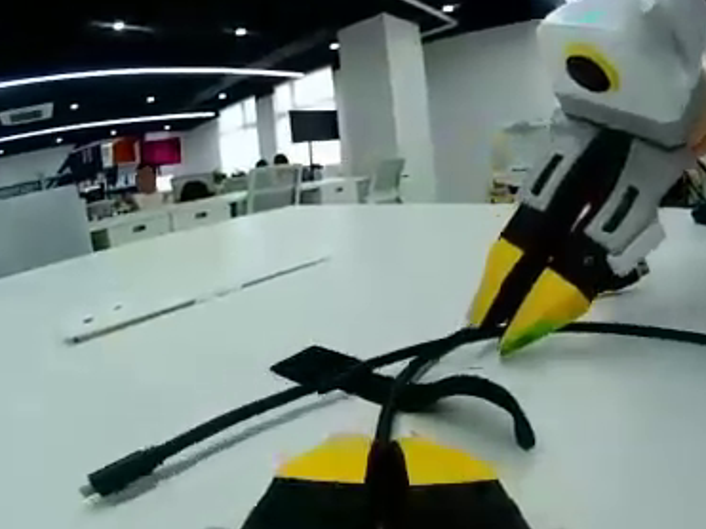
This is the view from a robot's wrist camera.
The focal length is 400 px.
depth reading for the surface at (335, 215) (metres) = 0.833
the surface at (124, 292) camera range (metres) = 0.405
farther of the surface at (349, 37) and the surface at (703, 301) = surface at (349, 37)
